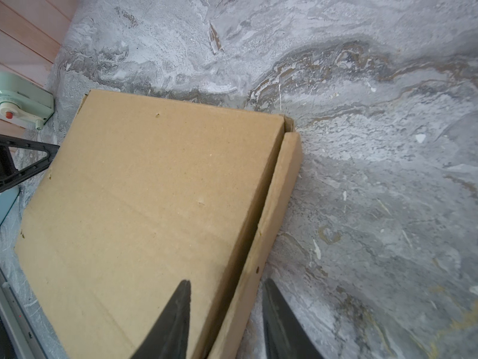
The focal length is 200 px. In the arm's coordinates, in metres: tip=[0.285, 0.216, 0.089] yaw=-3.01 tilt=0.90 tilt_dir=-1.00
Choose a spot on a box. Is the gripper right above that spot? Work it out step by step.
Box: at (158, 203)
Spot straight below the gripper: (246, 280)
Error right in the image ≈ -0.068 m
Error up in the image ≈ 0.048 m
Image right, in the arm's axes = (cos(yaw), sin(yaw)) = (cos(-3.01), sin(-3.01)) = (-0.991, -0.131)
Image up, in the arm's axes = (-sin(yaw), cos(yaw)) = (0.131, -0.991)
Move = error right * image right + error up * image up = -0.068 * (-0.991, -0.131) + 0.048 * (0.131, -0.991) = (0.074, -0.039) m
Goal = tip + move = (0.285, 0.216) + (0.074, -0.039) = (0.359, 0.177) m
Distance to move = sqrt(0.074^2 + (-0.039)^2) = 0.084 m
Lined up (within 0.02 m)? 0.084 >= 0.02, so no
